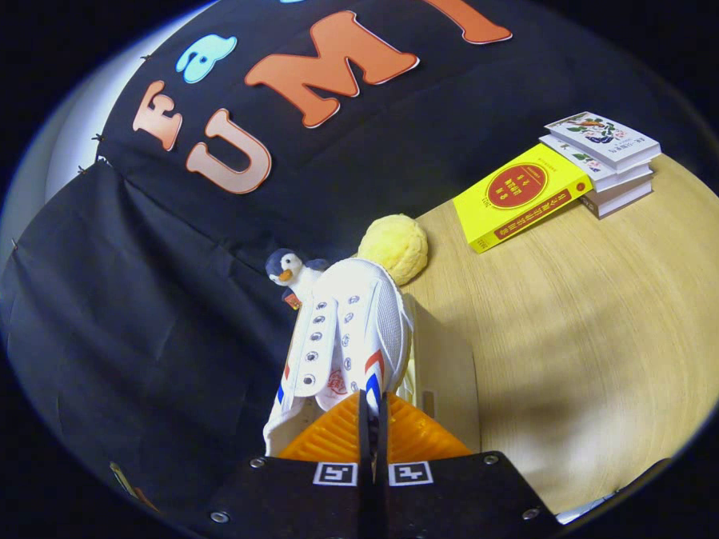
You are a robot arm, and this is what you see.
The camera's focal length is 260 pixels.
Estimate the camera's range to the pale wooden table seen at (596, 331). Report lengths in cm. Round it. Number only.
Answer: 22
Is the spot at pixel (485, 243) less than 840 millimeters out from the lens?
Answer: Yep.
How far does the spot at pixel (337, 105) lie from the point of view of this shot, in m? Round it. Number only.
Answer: 0.54
